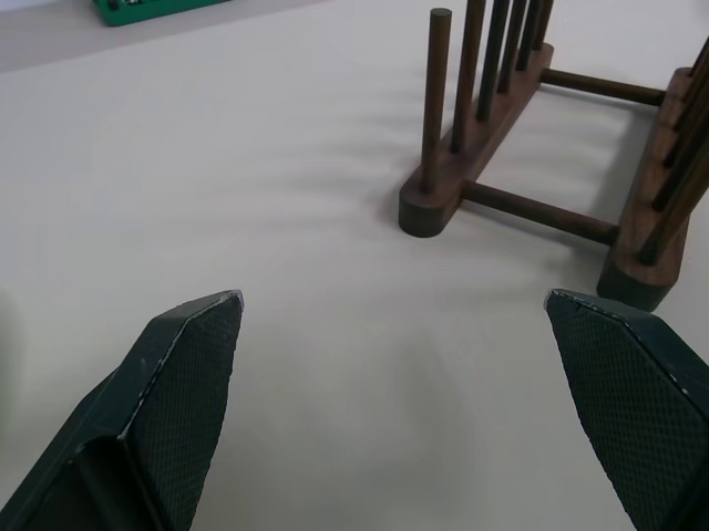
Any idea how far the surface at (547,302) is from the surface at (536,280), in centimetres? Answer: It's about 9.2 cm.
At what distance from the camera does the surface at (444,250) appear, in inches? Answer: Maybe 8.0 in.
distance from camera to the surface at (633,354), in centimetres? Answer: That's 7.1 cm.
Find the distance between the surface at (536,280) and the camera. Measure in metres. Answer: It's 0.189 m away.
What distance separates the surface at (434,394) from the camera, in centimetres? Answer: The depth is 14.6 cm.
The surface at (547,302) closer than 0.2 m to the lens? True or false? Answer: true
